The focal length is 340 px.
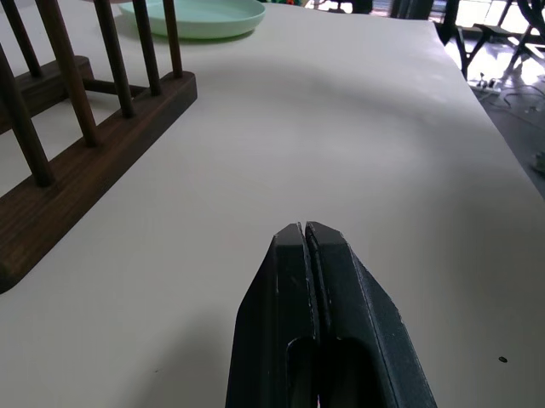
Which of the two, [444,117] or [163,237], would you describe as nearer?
[163,237]

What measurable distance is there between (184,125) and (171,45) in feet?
0.207

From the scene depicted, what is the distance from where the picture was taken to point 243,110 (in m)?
0.273

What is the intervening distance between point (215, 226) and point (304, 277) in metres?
0.107

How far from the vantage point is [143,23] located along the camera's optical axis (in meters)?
0.214

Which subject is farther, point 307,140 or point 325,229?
point 307,140

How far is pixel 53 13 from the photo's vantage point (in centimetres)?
14.6

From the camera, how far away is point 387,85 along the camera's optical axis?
0.338 meters

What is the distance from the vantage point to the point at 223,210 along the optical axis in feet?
0.590

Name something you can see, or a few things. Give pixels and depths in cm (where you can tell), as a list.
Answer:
- green plate (204, 14)
- rack (77, 144): 18.8 cm

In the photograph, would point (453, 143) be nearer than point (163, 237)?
No

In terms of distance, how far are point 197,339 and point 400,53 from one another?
436mm

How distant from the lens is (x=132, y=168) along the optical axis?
20.5 cm

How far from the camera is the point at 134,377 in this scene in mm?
112

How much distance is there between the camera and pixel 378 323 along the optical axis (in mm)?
63

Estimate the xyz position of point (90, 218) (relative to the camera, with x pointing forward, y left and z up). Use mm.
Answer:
(171, 93, -6)

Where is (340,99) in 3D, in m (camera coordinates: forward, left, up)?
(0.303, -0.061, 0.096)
